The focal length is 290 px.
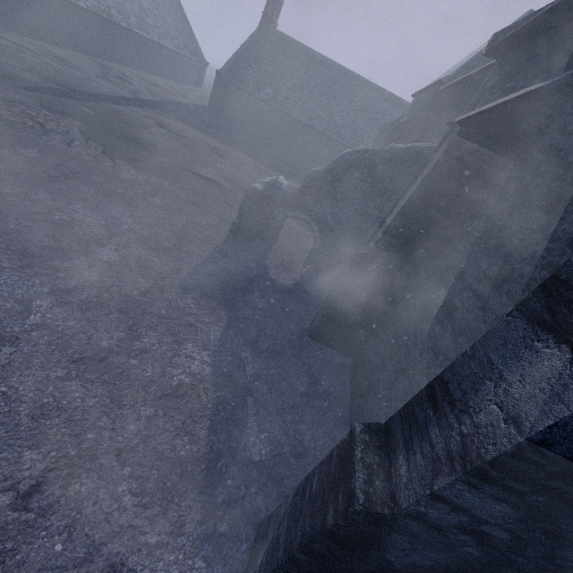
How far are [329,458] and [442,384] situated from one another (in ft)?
3.97

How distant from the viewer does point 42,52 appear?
17391 mm

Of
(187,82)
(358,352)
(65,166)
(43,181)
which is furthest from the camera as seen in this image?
(187,82)

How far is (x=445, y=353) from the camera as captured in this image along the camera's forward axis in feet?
11.9

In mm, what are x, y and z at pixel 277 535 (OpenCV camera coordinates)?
(-78, 2296, 2639)

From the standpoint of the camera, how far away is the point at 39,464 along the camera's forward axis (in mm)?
3000

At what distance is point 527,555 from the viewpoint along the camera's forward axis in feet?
5.09

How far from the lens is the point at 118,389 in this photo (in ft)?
12.9

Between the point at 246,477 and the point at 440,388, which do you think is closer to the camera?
the point at 440,388

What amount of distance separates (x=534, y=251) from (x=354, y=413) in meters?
3.64

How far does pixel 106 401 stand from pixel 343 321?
4392 mm

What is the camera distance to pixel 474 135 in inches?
165

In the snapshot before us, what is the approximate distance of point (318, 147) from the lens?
29219mm

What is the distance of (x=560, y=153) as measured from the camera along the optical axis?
3.43 metres

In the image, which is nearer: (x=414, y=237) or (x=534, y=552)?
(x=534, y=552)

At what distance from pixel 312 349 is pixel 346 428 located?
1.76 m

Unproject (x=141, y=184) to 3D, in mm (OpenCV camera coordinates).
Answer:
(-4582, -3220, 9078)

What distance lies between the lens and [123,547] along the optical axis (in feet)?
9.14

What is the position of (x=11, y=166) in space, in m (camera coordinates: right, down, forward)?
(-6.61, -2.87, 6.88)

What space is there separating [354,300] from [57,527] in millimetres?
5185

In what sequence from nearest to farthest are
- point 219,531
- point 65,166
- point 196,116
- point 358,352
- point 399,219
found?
point 219,531 → point 399,219 → point 358,352 → point 65,166 → point 196,116

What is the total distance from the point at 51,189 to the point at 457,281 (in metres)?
8.84
